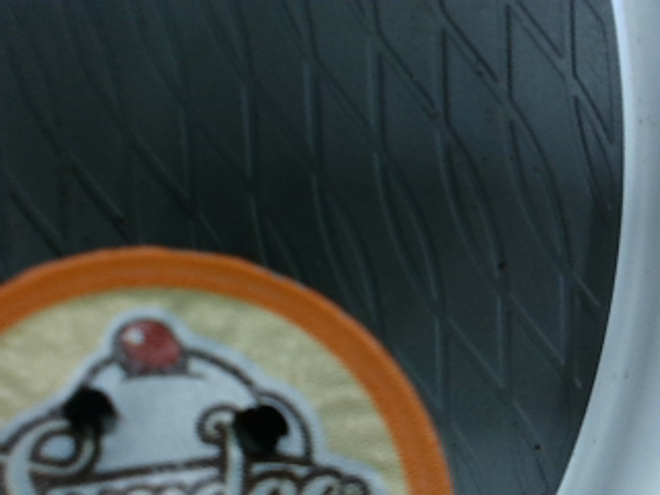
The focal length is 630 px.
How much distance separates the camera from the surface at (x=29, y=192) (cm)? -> The surface at (x=29, y=192) sits about 9.6 centimeters away.
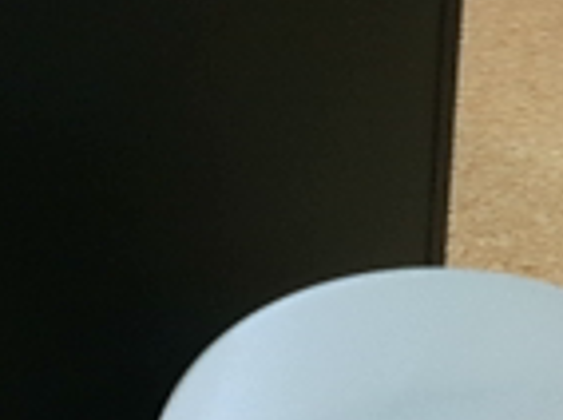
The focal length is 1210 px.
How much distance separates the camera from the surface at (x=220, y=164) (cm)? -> The surface at (x=220, y=164) sits about 18.8 centimeters away.
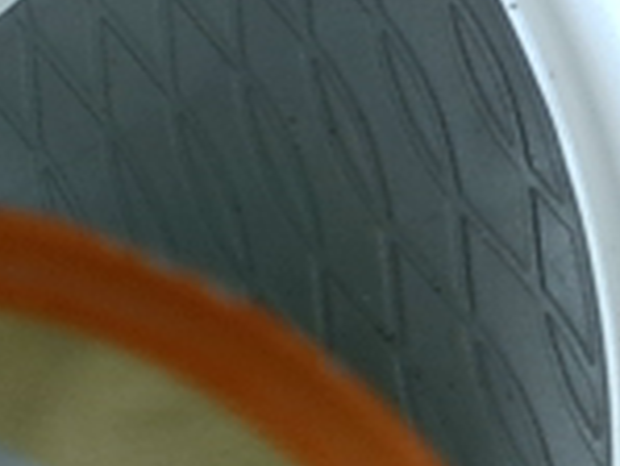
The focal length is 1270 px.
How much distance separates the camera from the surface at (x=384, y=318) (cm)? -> The surface at (x=384, y=318) sits about 17.1 centimeters away.
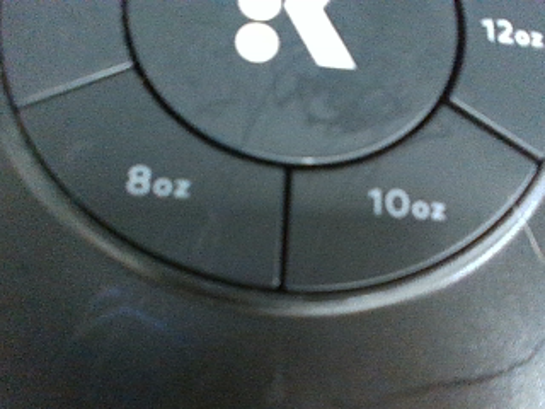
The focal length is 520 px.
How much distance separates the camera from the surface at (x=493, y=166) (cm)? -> The surface at (x=493, y=166) sits about 6.0 centimeters away.
